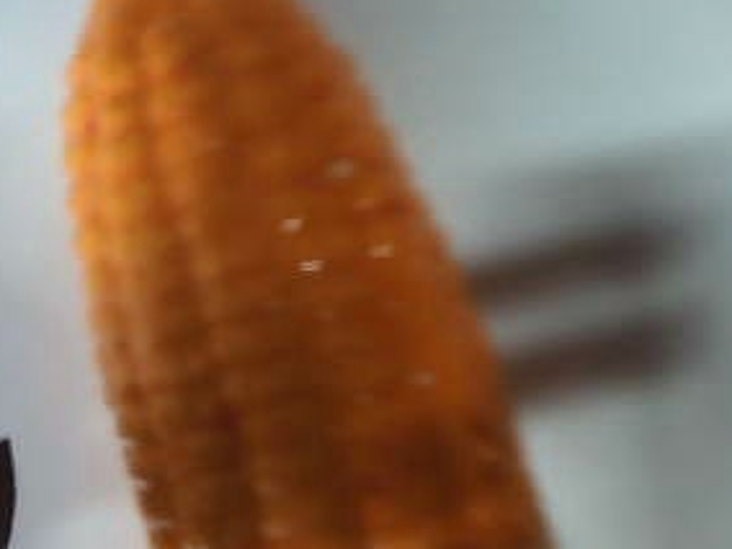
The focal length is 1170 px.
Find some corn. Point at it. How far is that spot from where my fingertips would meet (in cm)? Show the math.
Where the fingertips would meet: pixel (413, 478), depth ≈ 13.3 cm
Corn: pixel (346, 475), depth ≈ 10.4 cm
Forward = object depth - fingertip depth = 10.4 - 13.3 = -2.9 cm
Right of the fingertips ≈ -0.6 cm
Down from the fingertips ≈ -0.6 cm
Total distance = sqrt(forward^2 + right^2 + down^2) = sqrt((-2.9)^2 + (-0.6)^2 + (-0.6)^2) = 3.0 cm
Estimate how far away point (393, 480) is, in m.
0.10
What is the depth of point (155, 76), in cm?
11.3
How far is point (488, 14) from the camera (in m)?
0.16
